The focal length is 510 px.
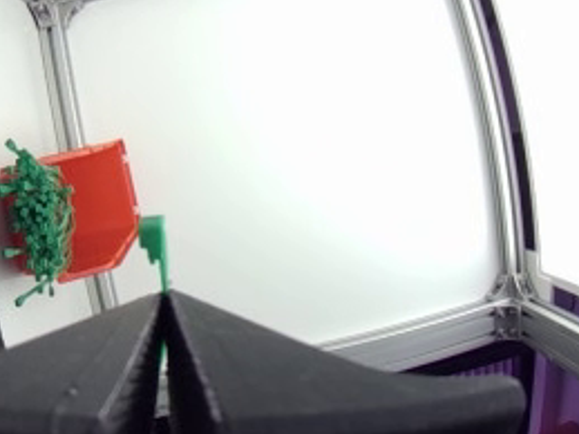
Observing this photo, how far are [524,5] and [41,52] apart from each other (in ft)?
2.670

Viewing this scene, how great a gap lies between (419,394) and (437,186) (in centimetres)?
89.8

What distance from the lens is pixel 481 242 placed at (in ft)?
3.050

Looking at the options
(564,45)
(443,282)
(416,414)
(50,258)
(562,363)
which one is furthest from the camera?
(443,282)

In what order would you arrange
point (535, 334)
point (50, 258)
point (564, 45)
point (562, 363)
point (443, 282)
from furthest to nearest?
point (443, 282) → point (535, 334) → point (562, 363) → point (564, 45) → point (50, 258)

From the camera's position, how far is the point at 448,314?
91.4cm

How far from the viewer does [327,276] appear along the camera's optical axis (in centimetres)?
89.7

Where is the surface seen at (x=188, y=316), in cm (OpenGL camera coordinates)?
(-1.7, -1.7, -8.4)

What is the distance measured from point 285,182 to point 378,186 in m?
0.169

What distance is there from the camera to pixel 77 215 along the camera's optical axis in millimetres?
710

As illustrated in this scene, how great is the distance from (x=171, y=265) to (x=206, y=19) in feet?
1.419

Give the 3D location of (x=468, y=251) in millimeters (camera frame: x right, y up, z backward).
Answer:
(345, -70, -928)

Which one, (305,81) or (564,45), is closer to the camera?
(564,45)

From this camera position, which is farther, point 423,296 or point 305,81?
point 423,296

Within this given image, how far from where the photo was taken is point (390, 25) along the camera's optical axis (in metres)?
0.859

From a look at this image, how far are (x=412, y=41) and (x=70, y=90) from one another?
616 millimetres

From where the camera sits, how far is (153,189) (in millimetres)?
840

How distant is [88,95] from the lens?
2.649 feet

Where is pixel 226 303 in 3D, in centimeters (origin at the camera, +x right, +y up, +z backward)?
(-10.6, -15.2, -88.1)

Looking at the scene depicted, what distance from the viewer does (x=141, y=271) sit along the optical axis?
33.46 inches

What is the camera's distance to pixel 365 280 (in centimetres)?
90.7

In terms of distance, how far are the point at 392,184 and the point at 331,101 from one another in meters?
0.180

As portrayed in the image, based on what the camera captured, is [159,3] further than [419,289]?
No
